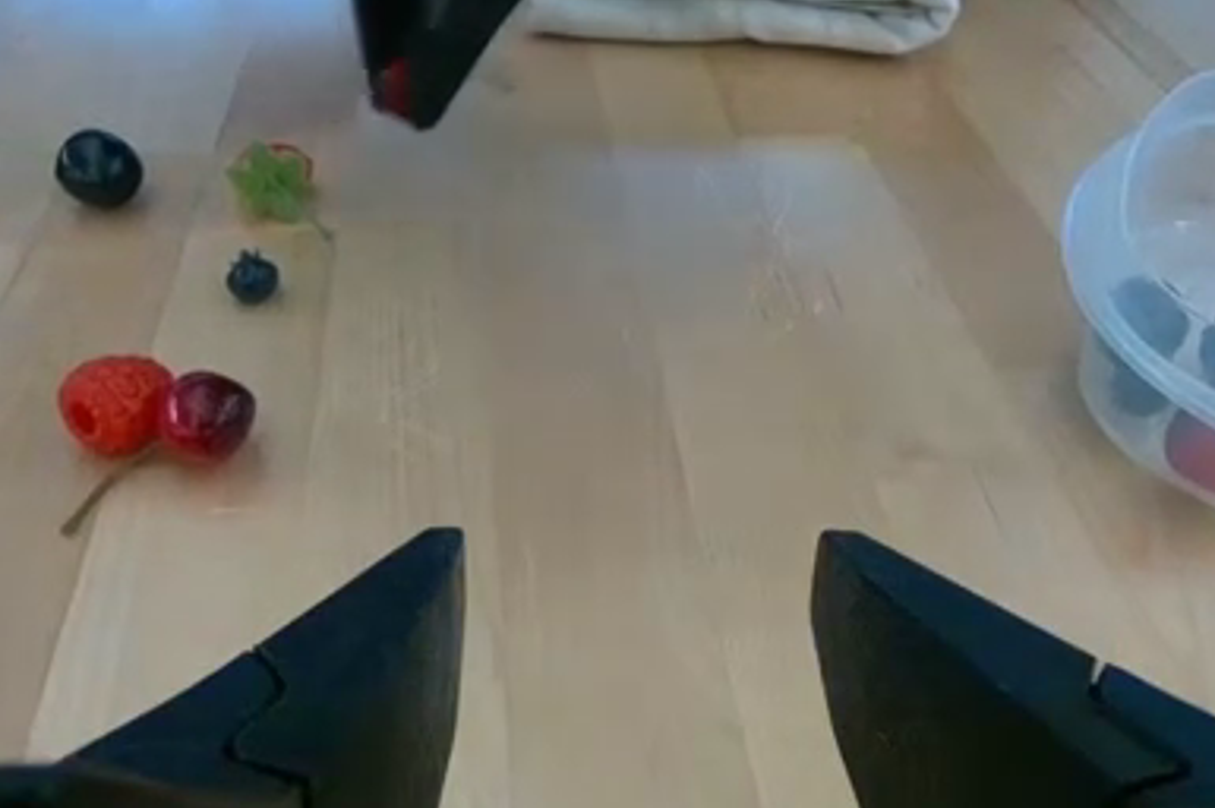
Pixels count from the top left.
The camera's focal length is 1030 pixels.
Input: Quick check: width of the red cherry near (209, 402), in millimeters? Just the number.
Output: 21
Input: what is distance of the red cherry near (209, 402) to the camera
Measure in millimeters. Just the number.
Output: 241
